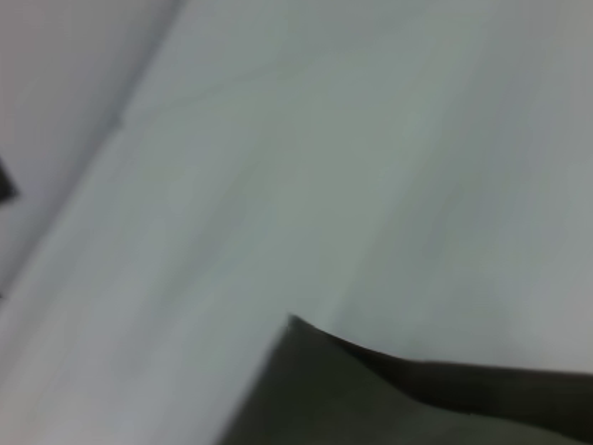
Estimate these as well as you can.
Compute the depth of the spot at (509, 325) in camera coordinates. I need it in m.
0.320 metres
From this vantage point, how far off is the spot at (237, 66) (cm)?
70.6 centimetres
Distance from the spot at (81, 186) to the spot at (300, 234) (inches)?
17.0 inches
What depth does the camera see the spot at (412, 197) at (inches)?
16.3 inches
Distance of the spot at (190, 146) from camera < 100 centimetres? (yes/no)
Yes
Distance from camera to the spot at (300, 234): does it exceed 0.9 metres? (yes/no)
No
